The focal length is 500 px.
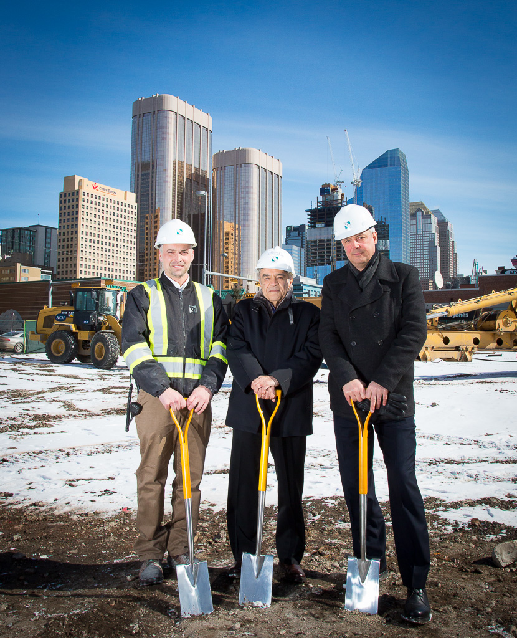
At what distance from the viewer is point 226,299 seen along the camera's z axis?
26.8 m

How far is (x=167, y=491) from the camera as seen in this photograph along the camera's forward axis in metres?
4.77

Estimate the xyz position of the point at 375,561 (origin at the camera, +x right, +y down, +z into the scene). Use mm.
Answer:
(657, 1358, 2771)

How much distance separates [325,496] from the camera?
181 inches

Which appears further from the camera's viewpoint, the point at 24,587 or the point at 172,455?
the point at 172,455

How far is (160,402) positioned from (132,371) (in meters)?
0.27

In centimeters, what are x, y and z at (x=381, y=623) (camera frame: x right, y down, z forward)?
(66, 163, 265)

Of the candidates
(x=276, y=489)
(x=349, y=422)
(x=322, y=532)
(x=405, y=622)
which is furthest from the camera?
(x=276, y=489)

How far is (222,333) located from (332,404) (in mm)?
952

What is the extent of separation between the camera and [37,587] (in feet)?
10.0

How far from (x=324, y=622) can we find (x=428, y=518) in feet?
5.69

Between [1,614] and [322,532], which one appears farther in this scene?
[322,532]

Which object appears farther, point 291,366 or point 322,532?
point 322,532

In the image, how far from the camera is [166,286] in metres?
3.48

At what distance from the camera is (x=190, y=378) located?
3.39m

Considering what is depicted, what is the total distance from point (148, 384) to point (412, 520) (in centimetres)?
177

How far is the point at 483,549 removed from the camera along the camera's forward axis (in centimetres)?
350

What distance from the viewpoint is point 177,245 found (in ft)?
11.5

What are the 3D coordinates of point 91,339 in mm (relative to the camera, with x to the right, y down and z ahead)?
(-6011, 728, 17797)

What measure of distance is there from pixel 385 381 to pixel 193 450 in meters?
1.37

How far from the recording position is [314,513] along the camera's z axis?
4.23 meters

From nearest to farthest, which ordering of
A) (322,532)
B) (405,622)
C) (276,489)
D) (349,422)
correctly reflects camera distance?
(405,622)
(349,422)
(322,532)
(276,489)

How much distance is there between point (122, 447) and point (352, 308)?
14.7 feet
